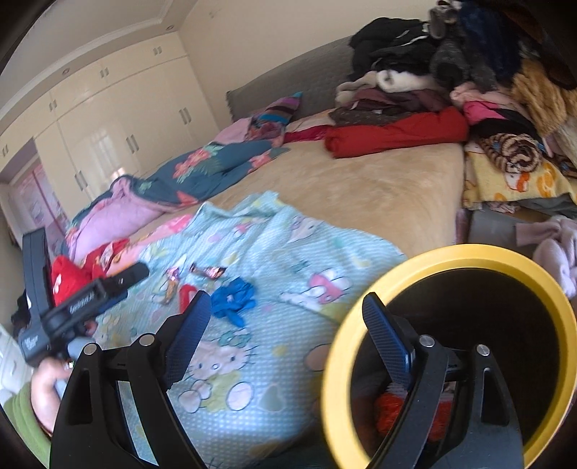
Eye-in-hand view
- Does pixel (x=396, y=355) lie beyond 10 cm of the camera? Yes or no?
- no
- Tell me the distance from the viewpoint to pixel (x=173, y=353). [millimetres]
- 73 mm
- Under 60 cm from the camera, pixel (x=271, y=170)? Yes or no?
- no
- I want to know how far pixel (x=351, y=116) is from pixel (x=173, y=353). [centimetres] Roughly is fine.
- 83 cm
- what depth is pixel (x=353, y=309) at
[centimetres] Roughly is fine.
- 20 cm
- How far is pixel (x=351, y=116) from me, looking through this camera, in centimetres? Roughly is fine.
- 69 cm
